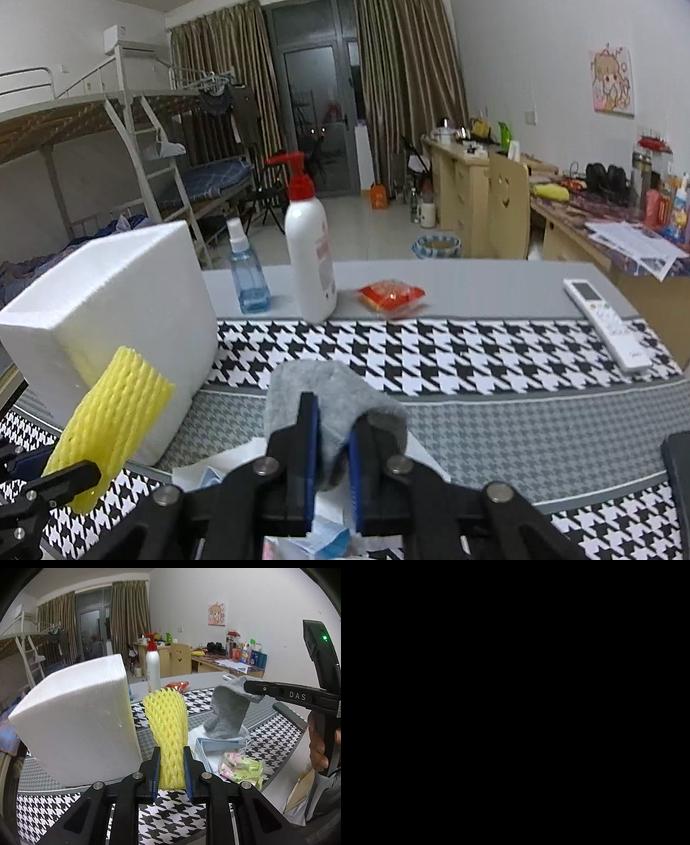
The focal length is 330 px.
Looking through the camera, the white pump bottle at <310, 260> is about 357 millimeters away.
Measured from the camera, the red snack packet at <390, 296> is 390 millimeters away.
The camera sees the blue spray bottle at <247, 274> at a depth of 411 millimeters.
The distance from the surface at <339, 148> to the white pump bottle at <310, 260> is 3736 millimeters.
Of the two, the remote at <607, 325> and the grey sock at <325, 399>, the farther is the remote.
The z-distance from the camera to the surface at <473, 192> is 1623 millimeters.
